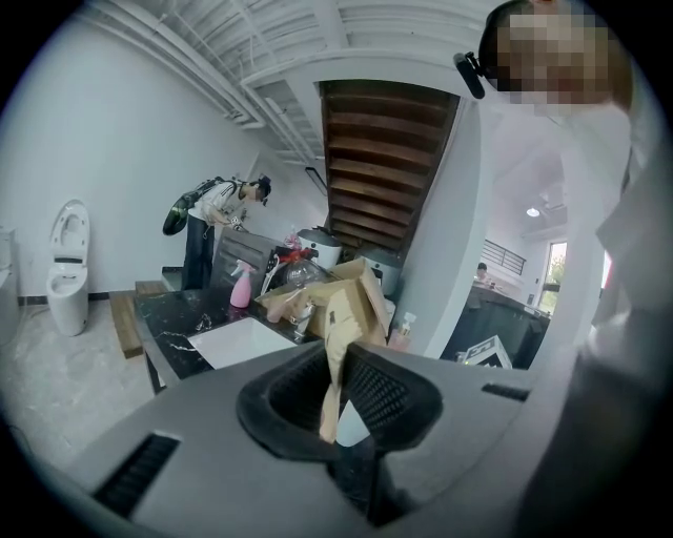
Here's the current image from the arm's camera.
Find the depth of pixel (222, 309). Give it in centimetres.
57.3 cm.

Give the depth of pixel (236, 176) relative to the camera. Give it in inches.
80.7 in.

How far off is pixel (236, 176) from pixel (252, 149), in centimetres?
54.6 cm.

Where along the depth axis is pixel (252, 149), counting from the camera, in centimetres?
209.8 cm.

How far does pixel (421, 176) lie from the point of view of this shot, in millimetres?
1594 mm.

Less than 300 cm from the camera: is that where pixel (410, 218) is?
Yes.

